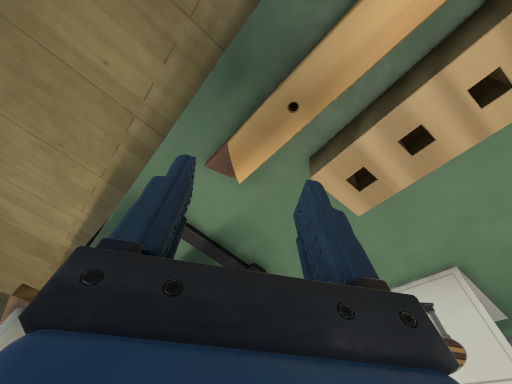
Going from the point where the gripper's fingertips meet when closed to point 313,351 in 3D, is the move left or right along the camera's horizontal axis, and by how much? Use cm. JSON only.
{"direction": "right", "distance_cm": 1.7}

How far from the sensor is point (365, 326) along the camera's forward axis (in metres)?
0.06

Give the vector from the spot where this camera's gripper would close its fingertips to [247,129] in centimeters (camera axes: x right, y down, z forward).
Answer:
(-0.4, -6.4, 11.2)

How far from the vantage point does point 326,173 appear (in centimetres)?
26.2

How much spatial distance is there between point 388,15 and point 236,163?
0.19 meters

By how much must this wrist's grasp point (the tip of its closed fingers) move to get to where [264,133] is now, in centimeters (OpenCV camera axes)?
(1.4, -6.0, 11.2)

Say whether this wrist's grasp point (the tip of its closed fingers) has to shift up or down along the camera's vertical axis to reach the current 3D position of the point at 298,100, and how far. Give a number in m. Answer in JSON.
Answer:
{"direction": "up", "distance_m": 0.086}

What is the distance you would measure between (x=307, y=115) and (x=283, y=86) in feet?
0.12

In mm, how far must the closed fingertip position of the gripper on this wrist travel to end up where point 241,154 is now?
138

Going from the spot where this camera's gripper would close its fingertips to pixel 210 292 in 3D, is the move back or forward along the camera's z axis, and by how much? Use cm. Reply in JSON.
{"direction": "back", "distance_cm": 9.4}

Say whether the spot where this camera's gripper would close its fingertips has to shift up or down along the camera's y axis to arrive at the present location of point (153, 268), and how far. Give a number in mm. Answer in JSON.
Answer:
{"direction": "down", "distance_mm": 21}

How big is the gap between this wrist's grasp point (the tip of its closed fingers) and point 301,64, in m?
0.14

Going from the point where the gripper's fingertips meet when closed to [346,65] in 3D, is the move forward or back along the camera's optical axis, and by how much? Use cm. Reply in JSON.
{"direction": "forward", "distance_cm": 6.3}

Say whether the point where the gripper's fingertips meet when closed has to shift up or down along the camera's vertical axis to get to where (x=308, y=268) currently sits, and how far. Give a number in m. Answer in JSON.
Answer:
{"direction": "down", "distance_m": 0.039}

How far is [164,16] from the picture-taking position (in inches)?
33.55

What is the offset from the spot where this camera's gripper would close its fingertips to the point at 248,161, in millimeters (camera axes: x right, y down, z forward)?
(-4, -33, 136)

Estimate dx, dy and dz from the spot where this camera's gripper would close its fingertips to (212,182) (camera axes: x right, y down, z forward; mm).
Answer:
(-56, -11, 193)

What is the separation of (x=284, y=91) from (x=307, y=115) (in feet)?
0.11

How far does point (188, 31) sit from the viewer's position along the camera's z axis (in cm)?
87.0

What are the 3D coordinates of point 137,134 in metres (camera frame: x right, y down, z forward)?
(-0.550, -0.267, 1.153)
